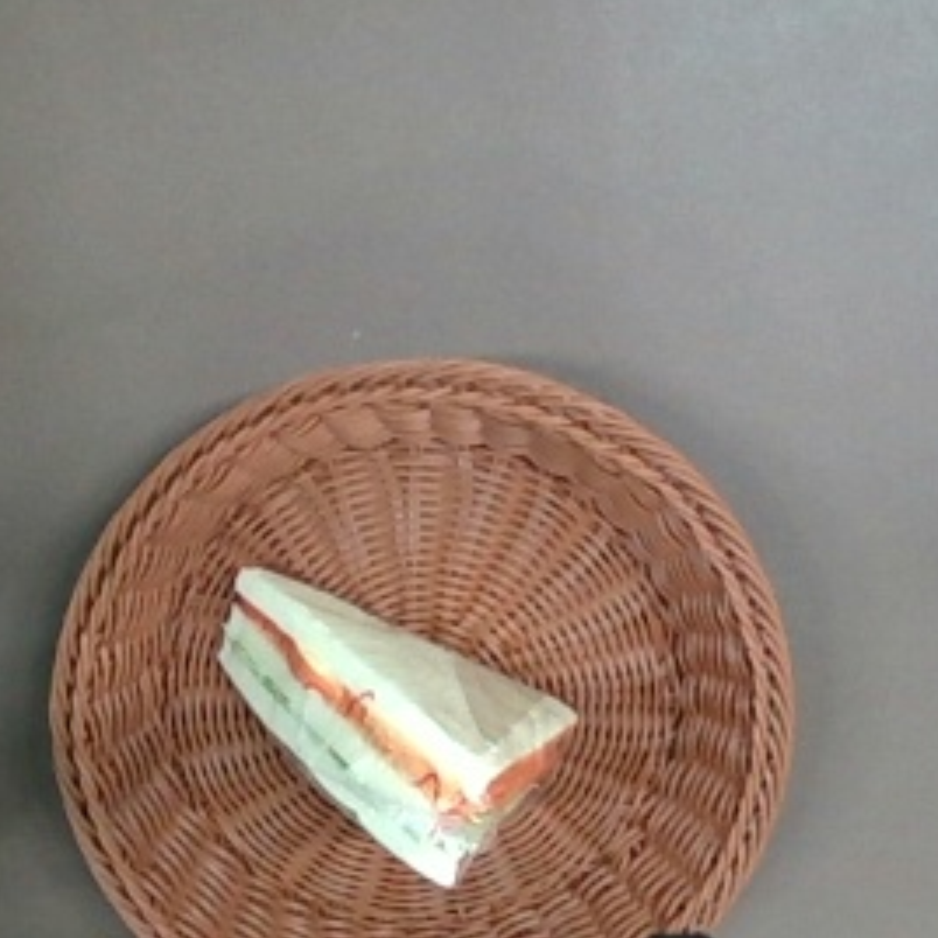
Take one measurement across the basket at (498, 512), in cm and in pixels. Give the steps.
True size ~ 28.9 cm
Opposite edges: (54, 710), (792, 710)
Size in the image = 792 - 54 = 738 px
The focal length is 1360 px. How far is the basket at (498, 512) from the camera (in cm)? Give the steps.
Depth = focal length * true size / size in the image = 1360 * 28.9 / 738 = 53.3 cm
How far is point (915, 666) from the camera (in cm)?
59.1
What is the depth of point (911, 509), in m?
0.577
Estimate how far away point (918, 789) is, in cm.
60.3
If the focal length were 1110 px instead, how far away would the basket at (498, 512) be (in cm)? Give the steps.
Depth = focal length * true size / size in the image = 1110 * 28.9 / 738 = 43.5 cm
